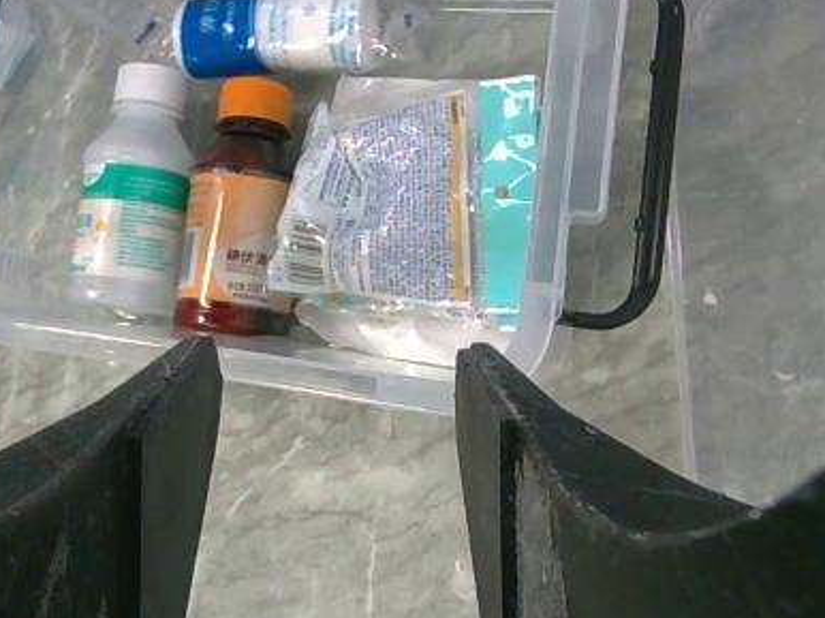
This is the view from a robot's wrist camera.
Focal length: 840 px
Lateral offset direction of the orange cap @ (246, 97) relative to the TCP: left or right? Left
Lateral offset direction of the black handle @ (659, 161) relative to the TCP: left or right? Right
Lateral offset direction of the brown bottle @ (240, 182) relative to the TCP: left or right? Left
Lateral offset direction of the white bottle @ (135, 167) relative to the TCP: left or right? Left
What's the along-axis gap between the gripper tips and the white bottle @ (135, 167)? 5.9 inches
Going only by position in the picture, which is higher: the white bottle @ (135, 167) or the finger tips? The white bottle @ (135, 167)
